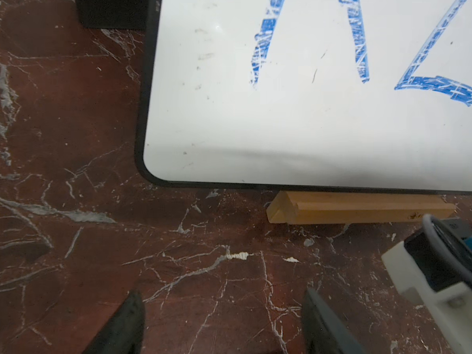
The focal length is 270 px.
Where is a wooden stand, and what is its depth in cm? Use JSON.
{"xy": [294, 206], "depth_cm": 20.7}
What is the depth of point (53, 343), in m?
0.17
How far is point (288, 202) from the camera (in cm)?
21.6
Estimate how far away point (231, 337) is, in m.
0.20
